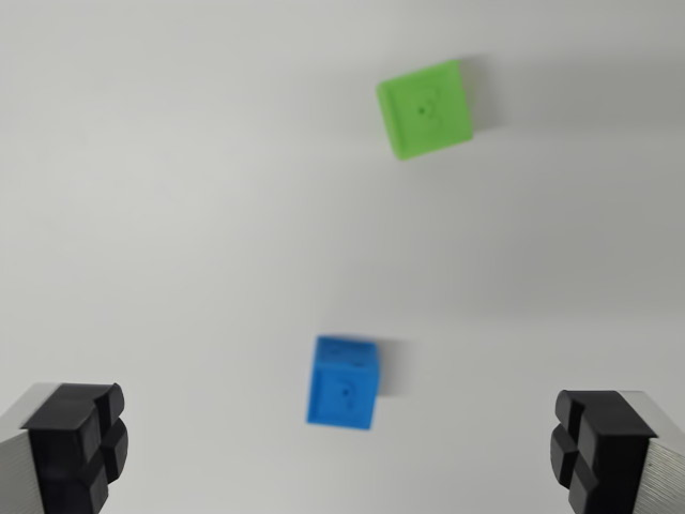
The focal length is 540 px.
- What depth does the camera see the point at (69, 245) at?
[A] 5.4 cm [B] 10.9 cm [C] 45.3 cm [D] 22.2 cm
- C
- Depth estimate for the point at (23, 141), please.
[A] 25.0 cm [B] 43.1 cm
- B
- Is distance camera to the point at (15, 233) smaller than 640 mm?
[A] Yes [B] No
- A
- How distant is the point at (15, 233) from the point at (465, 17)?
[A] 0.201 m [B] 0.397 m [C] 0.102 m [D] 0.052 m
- B
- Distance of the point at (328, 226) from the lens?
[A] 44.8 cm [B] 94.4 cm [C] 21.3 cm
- A
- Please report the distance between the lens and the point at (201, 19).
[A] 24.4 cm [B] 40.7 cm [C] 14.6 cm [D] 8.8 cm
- B
